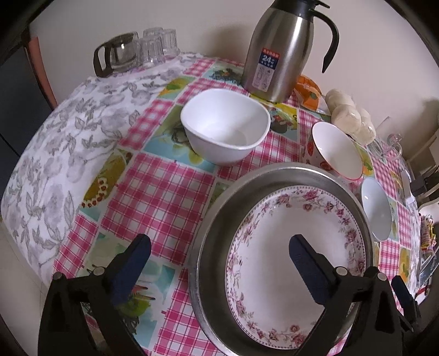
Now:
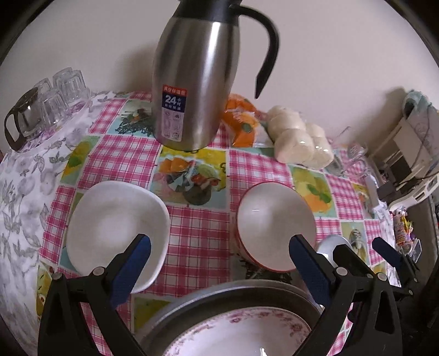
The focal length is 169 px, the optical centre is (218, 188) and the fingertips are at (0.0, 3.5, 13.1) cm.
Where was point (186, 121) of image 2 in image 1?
[274, 77]
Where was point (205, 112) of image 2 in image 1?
[286, 76]
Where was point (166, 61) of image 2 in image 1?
[265, 34]
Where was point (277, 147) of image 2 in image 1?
[333, 116]
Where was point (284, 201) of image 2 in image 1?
[340, 143]
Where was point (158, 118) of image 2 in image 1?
[251, 72]
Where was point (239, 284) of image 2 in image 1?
[318, 170]
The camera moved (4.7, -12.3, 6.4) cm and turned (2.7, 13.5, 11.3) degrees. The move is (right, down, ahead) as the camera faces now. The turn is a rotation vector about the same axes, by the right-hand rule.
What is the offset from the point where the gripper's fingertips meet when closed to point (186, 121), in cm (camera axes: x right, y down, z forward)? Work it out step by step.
In image 1: (274, 77)
Lens distortion: too large to triangulate
Estimated depth ≈ 22.8 cm
Right of the camera ≈ -4.6 cm
Down from the camera ≈ -9.7 cm
Offset = (right, down, depth) − fingertips = (-4.6, -9.7, 22.8) − (0.0, 3.5, 13.1) = (-4.6, -13.2, 9.7) cm
Would the fingertips close on that exact spot? no
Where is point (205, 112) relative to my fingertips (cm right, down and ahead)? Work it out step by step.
In image 1: (286, 76)
Lens distortion: too large to triangulate
Estimated depth ≈ 22.6 cm
Right of the camera ≈ -1.9 cm
Down from the camera ≈ -10.9 cm
Offset = (right, down, depth) − fingertips = (-1.9, -10.9, 22.6) − (0.0, 3.5, 13.1) = (-1.9, -14.4, 9.5) cm
Would the fingertips close on that exact spot? no
